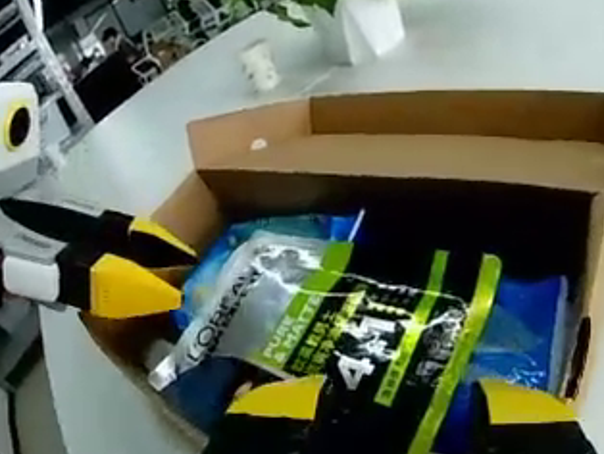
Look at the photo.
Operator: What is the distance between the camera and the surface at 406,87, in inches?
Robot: About 18.3 in from the camera.
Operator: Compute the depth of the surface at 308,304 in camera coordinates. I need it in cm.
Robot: I'd say 19.2 cm.
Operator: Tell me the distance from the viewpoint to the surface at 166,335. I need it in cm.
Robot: Approximately 29.6 cm.
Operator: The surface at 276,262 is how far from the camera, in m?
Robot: Around 0.229 m.
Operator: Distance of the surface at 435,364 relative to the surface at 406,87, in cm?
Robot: Around 40.3 cm, point to point.
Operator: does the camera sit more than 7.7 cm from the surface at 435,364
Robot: Yes
